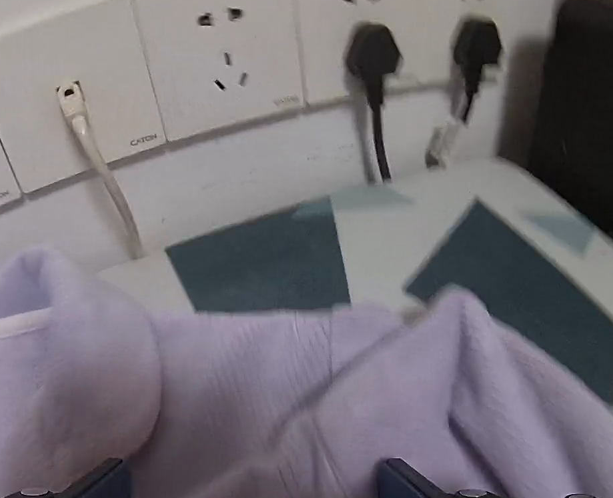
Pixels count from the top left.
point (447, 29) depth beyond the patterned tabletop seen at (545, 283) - 2.4 inches
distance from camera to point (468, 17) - 12.1 inches
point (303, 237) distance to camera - 11.4 inches
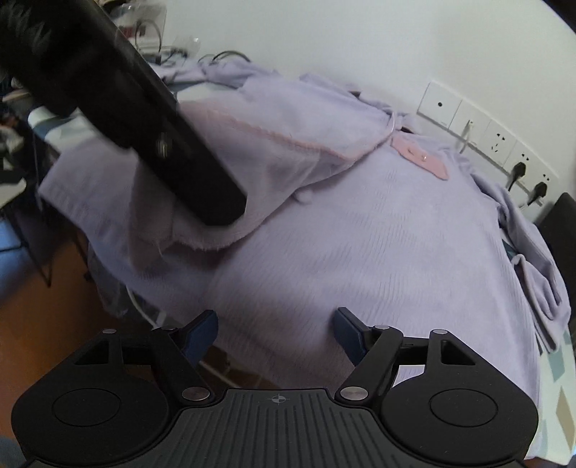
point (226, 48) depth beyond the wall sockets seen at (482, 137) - 7.0 inches
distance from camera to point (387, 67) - 19.6 inches
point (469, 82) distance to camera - 16.2 inches
